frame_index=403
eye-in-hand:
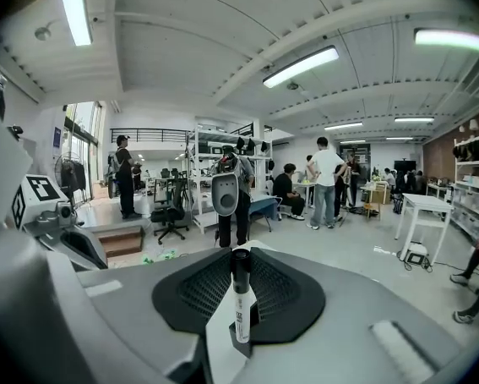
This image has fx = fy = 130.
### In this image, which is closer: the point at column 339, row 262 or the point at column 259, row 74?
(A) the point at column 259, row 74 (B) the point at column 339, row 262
(B)

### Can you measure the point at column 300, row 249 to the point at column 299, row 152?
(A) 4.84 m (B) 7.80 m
(A)

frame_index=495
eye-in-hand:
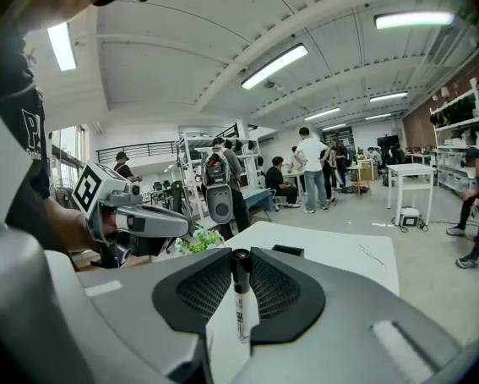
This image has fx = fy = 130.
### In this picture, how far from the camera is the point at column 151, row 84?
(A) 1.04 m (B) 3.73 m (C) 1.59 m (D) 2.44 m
(C)

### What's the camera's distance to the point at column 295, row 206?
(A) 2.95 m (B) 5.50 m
(A)

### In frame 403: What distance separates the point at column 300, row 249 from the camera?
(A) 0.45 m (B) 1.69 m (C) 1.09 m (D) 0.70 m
(B)

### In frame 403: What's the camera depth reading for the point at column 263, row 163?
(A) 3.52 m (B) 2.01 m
(A)

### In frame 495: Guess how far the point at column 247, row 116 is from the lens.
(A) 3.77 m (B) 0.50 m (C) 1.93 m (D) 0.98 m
(A)

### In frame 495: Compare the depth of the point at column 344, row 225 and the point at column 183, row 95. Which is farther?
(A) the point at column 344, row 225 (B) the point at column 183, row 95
(B)

